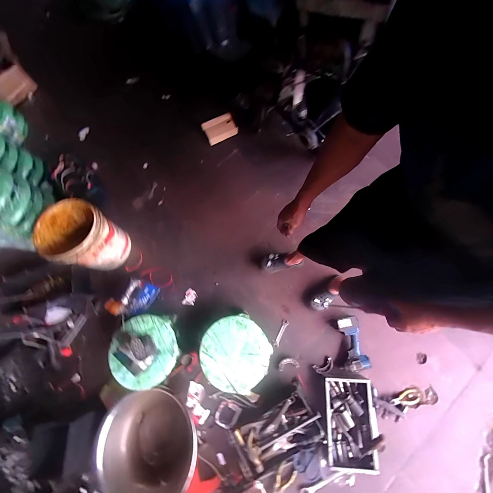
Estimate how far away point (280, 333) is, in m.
1.147
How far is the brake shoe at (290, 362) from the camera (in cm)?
109.9
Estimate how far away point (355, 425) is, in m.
0.974
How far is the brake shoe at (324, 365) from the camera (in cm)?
108.2
